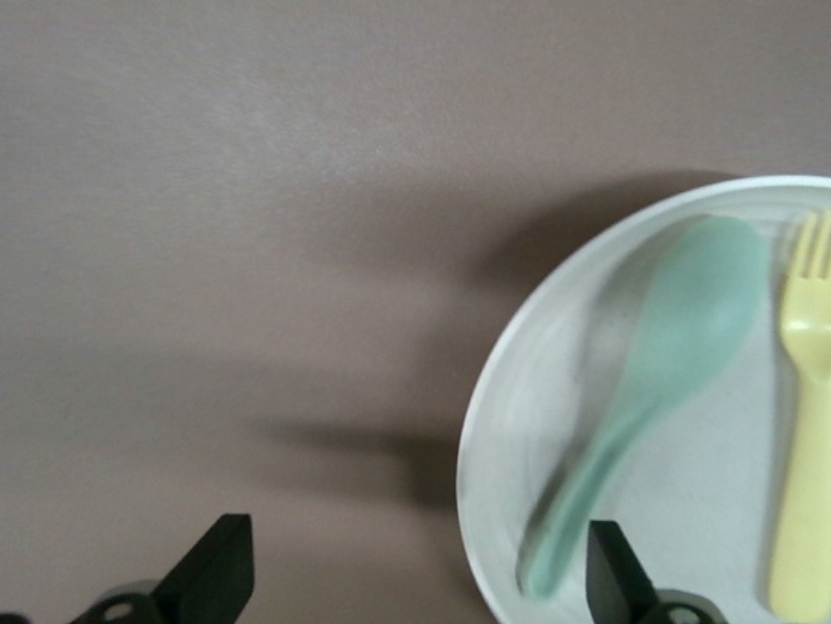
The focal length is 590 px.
Query: need to line the fingers up with the fork, which way, left or right?
a) right b) left
Result: a
Query: how much further does the gripper need to advance to be level with the plate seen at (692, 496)
a) 6 centimeters b) 3 centimeters c) 9 centimeters d) 4 centimeters
Result: a
Query: how far do I still have to push forward to be even with the pale green spoon
a) 3 centimeters b) 5 centimeters
Result: a
Query: Gripper needs to face the pale green spoon. What's the shift across and up/down?
a) right 9 centimeters, up 7 centimeters b) left 9 centimeters, up 7 centimeters c) right 9 centimeters, down 7 centimeters d) left 9 centimeters, down 7 centimeters
Result: a
